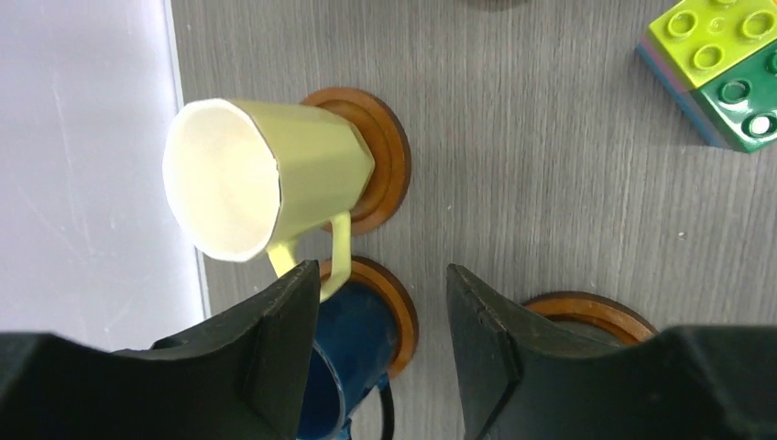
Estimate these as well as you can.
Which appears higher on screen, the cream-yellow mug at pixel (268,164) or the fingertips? the cream-yellow mug at pixel (268,164)
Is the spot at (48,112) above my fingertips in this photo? yes
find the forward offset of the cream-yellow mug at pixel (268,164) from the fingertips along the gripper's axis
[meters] 0.053 m
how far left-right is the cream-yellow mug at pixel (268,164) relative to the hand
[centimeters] 5.2 cm left
